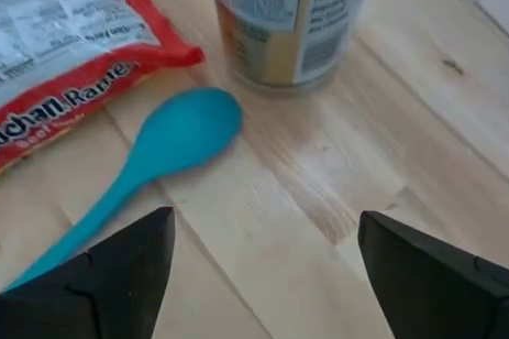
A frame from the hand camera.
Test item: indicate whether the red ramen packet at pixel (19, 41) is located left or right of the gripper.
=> left
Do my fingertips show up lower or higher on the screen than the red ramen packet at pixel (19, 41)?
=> lower
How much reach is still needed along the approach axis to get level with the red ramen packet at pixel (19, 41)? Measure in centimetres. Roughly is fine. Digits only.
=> 5
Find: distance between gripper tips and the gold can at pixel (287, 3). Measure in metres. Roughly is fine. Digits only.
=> 0.07
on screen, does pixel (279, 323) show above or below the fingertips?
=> below
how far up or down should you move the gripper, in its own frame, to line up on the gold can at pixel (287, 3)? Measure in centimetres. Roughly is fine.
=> 6 up
